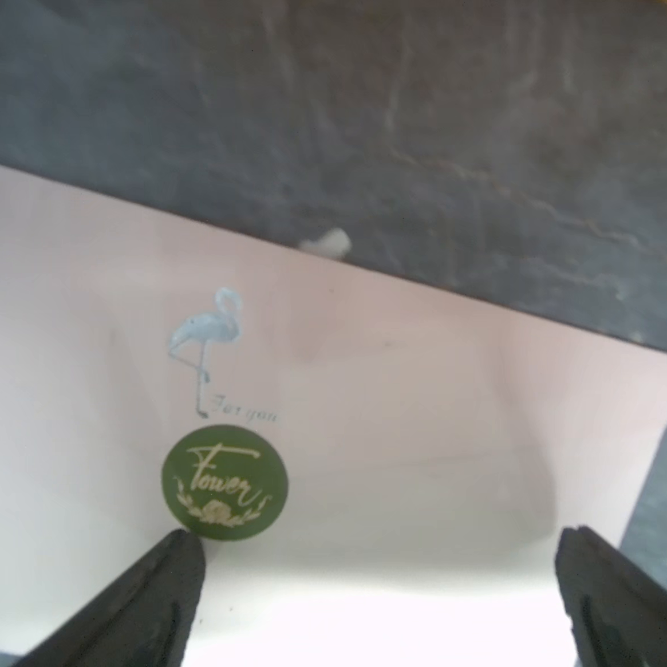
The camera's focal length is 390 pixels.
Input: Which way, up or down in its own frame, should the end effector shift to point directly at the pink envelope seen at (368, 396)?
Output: up
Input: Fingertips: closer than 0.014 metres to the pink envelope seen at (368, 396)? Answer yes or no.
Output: no
